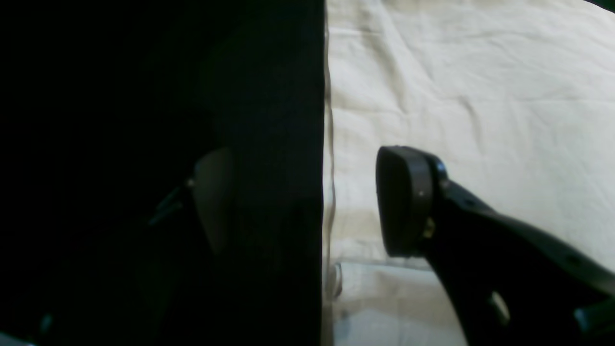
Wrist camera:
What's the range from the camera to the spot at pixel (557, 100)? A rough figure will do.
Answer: 21 cm or so.
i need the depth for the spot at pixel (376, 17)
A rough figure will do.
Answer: 22 cm or so.
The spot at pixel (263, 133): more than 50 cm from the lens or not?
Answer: No
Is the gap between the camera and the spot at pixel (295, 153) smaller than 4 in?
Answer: No
